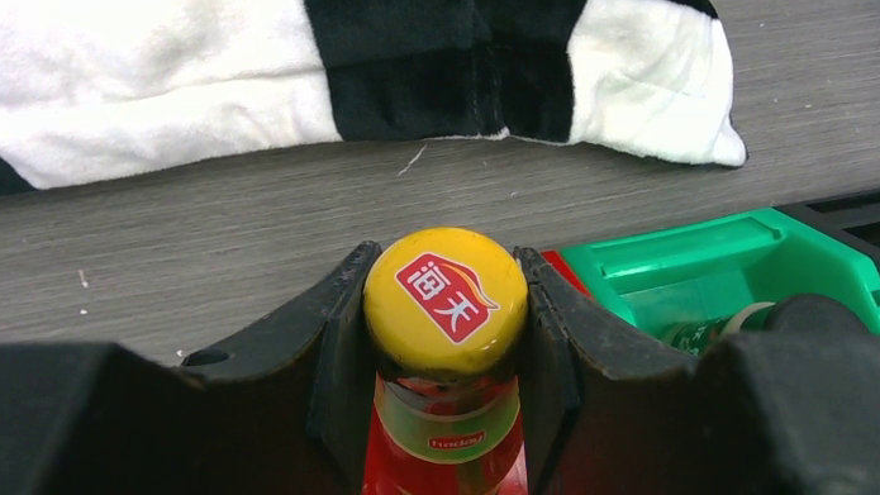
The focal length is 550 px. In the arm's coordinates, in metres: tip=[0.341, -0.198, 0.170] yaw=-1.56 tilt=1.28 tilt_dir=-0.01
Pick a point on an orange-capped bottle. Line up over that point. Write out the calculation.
Orange-capped bottle: at (445, 301)
Spot straight below the gripper: (445, 260)
Gap right in the image: about -0.002 m
Gap up in the image: about -0.020 m
Image right, in the arm's axes = (cos(yaw), sin(yaw)) = (cos(-1.56), sin(-1.56)) = (0.011, -1.000)
Image up, in the arm's axes = (-sin(yaw), cos(yaw)) = (1.000, 0.011)
Move = gap right * image right + gap up * image up = -0.002 * (0.011, -1.000) + (-0.020) * (1.000, 0.011) = (-0.020, 0.002) m
Target = tip + move = (0.341, -0.198) + (-0.020, 0.002) = (0.321, -0.196) m
Length of the move = sqrt((-0.020)^2 + 0.002^2) = 0.02010 m
Lined up already (within 0.02 m)? 0.02010 >= 0.02, so no
